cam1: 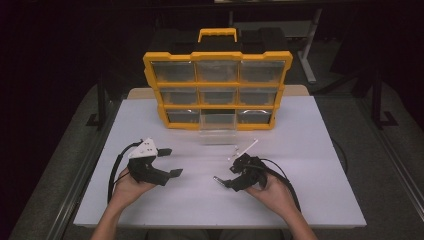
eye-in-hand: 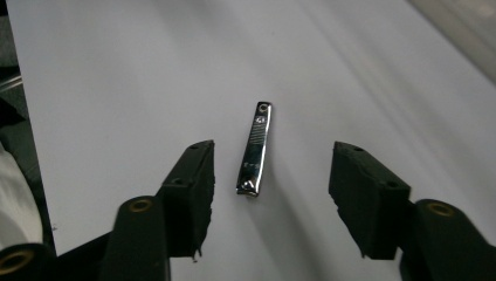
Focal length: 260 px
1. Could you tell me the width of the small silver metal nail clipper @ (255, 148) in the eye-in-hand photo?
Approx. 1.0 cm.
